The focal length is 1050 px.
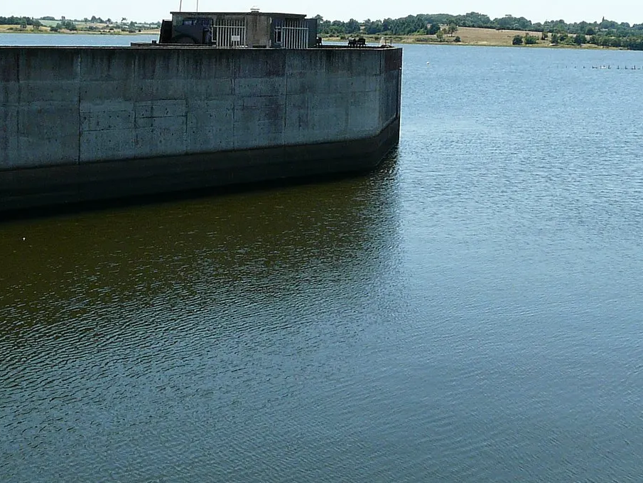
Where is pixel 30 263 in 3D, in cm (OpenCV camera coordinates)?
(-572, 43, 2032)

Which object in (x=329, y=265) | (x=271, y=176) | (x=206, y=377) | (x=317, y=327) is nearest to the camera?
(x=206, y=377)

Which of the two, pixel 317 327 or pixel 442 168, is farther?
pixel 442 168

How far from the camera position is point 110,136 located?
26.9 meters

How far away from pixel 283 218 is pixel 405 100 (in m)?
45.9

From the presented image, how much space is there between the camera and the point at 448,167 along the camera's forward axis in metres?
36.3

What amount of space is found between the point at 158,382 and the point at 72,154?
13.2 m

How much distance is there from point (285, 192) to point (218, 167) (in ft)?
6.84

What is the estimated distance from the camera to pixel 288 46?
3457 centimetres

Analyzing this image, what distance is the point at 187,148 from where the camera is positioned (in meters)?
28.9

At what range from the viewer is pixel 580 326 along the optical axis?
17.6m

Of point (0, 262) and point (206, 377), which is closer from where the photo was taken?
point (206, 377)

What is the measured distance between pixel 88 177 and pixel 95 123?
1.40 metres

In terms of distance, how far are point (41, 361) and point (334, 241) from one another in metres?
10.0

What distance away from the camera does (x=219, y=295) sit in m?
18.8

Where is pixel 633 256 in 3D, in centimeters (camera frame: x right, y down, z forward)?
(669, 29, 2295)

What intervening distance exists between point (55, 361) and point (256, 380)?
9.56 ft

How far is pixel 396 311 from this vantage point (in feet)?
59.9

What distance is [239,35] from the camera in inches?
1361

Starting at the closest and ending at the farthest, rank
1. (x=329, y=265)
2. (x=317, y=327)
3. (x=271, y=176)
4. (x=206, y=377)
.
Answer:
(x=206, y=377) < (x=317, y=327) < (x=329, y=265) < (x=271, y=176)

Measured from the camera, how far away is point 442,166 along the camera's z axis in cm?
3642

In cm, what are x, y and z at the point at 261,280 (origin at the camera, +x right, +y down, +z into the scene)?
(-115, 73, 2005)
